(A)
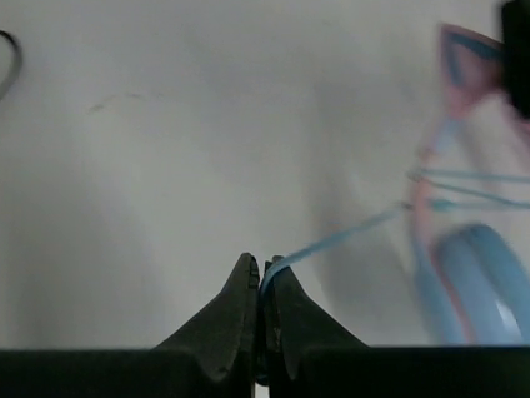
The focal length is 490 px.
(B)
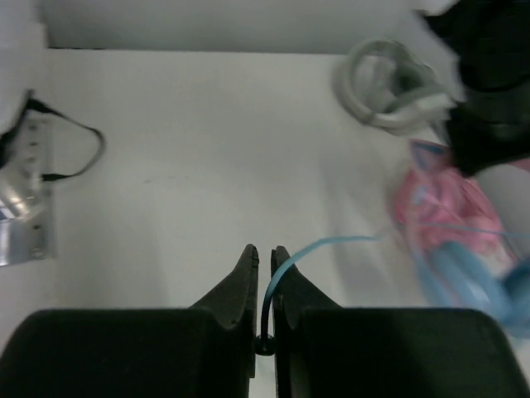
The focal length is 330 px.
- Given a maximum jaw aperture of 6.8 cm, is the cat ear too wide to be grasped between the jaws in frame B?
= No.
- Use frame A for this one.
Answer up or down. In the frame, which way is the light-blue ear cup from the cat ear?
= down
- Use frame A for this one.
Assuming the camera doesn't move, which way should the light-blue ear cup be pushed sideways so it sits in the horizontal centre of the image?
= left
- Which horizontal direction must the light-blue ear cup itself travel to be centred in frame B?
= left
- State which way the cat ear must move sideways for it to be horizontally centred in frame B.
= left
